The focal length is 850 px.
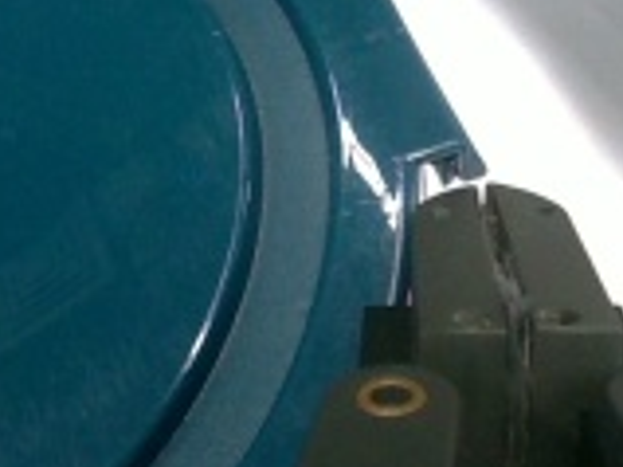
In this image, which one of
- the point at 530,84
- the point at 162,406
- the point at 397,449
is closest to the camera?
the point at 397,449

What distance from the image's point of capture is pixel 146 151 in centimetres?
10.0

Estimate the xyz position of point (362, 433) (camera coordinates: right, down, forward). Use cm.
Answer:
(0.4, 1.5, 6.6)

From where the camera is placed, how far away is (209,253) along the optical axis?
95 millimetres

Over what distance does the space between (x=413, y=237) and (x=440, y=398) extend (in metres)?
0.03

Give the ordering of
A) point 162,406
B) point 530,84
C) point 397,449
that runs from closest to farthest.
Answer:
point 397,449, point 162,406, point 530,84

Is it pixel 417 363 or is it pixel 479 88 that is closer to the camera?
pixel 417 363

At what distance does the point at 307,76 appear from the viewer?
0.10 m

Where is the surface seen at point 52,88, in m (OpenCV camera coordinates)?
(-0.030, -0.017, 0.105)

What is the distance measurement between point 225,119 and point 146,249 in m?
0.02

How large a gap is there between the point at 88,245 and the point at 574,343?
0.05 metres

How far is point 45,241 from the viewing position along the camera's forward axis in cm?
9.8

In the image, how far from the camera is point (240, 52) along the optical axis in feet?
0.35

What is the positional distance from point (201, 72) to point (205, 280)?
26mm

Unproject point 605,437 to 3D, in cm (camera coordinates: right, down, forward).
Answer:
(2.4, 1.7, 6.8)

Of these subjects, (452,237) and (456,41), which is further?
(456,41)

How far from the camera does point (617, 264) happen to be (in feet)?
0.54

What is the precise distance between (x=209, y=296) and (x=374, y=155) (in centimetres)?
2.5

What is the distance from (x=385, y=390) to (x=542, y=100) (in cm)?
12.8

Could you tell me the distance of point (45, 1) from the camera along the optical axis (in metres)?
0.11

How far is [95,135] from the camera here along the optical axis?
102 mm

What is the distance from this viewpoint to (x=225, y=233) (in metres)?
0.10

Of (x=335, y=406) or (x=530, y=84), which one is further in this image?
(x=530, y=84)
